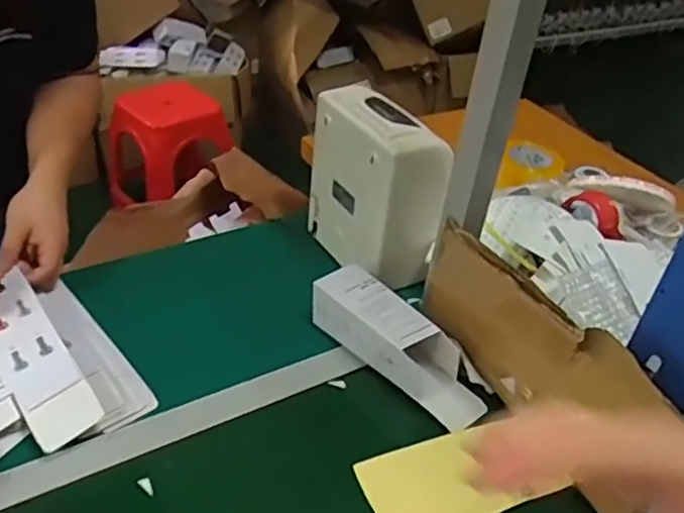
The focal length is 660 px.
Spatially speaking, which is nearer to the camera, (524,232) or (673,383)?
(673,383)

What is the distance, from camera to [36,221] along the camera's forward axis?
845mm

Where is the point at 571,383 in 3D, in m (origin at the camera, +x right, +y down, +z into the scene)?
(0.237, 0.130, 0.683)

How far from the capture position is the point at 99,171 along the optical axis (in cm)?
233.8

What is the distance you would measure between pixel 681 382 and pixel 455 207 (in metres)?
0.299

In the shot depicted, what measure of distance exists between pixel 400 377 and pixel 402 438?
72 millimetres

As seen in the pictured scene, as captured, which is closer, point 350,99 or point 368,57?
point 350,99

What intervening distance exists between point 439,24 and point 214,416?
2225 mm

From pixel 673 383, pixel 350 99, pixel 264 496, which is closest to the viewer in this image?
pixel 673 383

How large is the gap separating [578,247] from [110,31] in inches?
80.24

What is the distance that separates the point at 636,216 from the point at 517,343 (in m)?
0.449

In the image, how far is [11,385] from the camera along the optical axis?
0.720 meters

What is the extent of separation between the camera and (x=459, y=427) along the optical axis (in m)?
0.767

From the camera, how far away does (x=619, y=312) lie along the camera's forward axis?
75.1cm

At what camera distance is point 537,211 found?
0.935 m

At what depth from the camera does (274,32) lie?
2.545 metres

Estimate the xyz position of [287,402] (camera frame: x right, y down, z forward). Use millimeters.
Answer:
(-66, 176, 799)

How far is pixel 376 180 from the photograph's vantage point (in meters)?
0.854

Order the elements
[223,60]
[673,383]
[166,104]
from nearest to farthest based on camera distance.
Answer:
1. [673,383]
2. [166,104]
3. [223,60]

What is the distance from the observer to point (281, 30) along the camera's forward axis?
99.02 inches

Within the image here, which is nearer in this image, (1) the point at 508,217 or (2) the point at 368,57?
(1) the point at 508,217

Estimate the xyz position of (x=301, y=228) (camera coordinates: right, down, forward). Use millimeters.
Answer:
(-65, -44, 1047)

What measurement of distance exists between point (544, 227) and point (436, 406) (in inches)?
11.63
